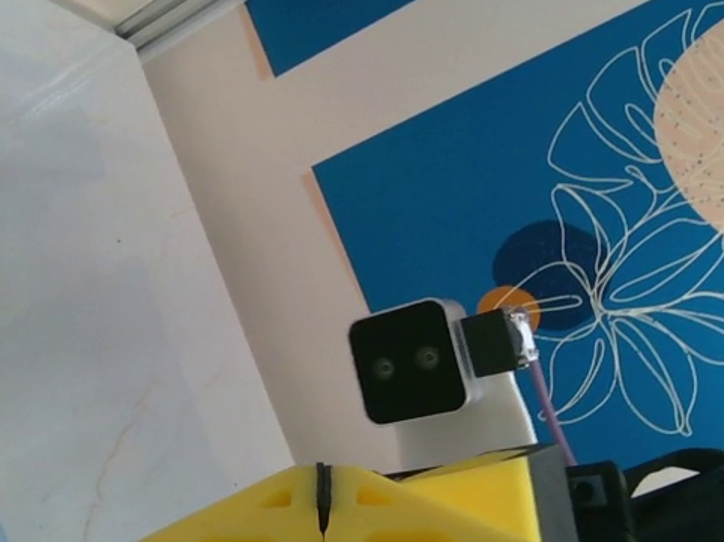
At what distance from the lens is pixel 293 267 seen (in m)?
0.665

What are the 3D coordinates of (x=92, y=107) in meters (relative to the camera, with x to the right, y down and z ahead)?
(-0.248, -0.150, 0.524)

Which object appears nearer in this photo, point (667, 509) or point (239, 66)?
point (667, 509)

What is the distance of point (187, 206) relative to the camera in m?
0.619

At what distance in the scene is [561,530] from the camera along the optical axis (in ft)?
0.473

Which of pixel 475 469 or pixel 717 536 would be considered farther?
pixel 717 536

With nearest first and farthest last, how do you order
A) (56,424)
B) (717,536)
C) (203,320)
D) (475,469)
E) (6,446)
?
(475,469) → (717,536) → (6,446) → (56,424) → (203,320)

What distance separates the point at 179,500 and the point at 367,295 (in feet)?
0.980

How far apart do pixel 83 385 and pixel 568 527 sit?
13.20 inches

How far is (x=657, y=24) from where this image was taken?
0.573 metres

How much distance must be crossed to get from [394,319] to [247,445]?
0.378 m

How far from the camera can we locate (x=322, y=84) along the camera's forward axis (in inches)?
25.68

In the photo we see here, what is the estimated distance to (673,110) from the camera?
0.572 metres

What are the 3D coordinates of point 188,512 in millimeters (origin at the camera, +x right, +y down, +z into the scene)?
(-131, 183, 433)

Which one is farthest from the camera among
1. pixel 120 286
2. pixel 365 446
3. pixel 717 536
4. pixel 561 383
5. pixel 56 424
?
pixel 365 446

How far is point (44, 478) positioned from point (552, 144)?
521 mm

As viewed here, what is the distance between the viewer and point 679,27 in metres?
0.568

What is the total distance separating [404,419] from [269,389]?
46.7 centimetres

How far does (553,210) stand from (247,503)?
569 millimetres

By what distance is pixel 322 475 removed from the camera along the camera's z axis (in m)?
0.086

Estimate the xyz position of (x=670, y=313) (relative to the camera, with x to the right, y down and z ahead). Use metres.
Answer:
(0.291, 0.040, 0.578)

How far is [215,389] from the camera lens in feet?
1.744
